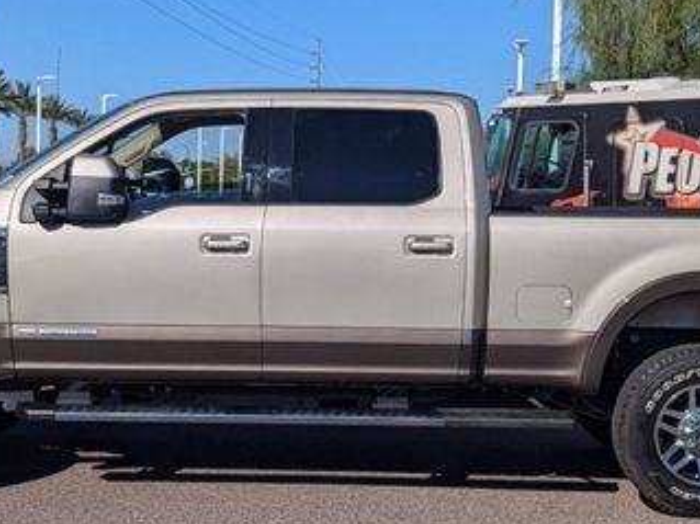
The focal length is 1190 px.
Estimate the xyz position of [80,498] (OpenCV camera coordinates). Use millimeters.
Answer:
(-1345, 1179, 5935)

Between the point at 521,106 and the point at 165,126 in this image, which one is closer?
the point at 165,126

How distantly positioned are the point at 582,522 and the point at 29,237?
3.02 meters

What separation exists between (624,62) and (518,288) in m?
18.2

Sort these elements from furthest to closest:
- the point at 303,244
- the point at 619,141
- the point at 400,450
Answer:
the point at 619,141 > the point at 400,450 > the point at 303,244

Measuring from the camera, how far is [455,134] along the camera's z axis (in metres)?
6.09

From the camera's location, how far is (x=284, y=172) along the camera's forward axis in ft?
19.8

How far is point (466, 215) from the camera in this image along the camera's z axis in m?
5.87

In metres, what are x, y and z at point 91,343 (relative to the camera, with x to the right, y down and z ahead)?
(-1.28, 0.40, 5.89)

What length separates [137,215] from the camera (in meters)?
5.88

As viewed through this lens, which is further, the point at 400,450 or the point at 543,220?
the point at 400,450

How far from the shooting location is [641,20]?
74.1 feet

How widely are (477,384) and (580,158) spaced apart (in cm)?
621

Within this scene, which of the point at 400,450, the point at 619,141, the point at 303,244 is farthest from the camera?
the point at 619,141

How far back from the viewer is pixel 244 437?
24.2 ft

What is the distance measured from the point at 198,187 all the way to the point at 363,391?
1.41 metres

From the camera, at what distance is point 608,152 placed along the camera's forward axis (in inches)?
458

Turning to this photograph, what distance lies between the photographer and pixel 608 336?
19.3ft

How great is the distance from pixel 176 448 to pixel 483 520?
2143mm

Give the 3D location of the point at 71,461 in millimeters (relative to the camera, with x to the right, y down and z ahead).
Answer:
(-1579, 1130, 6742)

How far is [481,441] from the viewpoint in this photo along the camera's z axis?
7434 millimetres

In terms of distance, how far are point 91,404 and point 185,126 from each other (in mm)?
1524

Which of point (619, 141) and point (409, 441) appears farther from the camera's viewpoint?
point (619, 141)
